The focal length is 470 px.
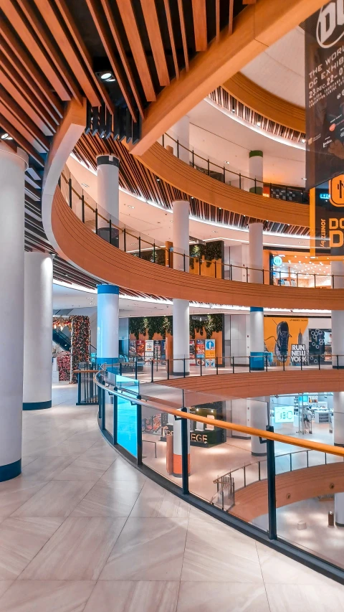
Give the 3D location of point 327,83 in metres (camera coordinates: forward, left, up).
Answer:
(6.81, -2.26, 3.24)

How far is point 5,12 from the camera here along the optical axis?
3188 millimetres

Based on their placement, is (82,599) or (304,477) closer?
(82,599)

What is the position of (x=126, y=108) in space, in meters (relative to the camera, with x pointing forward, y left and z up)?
(4.70, 0.46, 1.98)

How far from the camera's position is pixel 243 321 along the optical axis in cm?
2702

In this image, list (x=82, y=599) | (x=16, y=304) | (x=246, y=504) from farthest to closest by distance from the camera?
1. (x=16, y=304)
2. (x=246, y=504)
3. (x=82, y=599)

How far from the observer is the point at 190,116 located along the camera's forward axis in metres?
17.9

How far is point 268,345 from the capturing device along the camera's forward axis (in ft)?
88.9

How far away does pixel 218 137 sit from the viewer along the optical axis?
787 inches

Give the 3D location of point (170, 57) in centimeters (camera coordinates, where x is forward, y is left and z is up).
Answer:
(393, 2, 209)

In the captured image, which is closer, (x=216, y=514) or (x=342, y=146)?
(x=216, y=514)

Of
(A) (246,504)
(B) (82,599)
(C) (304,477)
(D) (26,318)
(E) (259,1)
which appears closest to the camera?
(B) (82,599)

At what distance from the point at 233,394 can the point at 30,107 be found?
14.3 m

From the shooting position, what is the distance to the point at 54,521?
11.7 ft

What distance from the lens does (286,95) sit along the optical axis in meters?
19.8

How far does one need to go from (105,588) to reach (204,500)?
4.76ft

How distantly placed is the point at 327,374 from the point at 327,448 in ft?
59.3

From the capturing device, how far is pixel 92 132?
4.72 meters

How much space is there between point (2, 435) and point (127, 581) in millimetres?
2693

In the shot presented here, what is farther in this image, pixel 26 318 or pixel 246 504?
pixel 26 318

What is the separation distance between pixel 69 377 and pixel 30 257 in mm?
10606

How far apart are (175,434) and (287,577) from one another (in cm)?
185

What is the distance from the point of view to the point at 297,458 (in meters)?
5.02
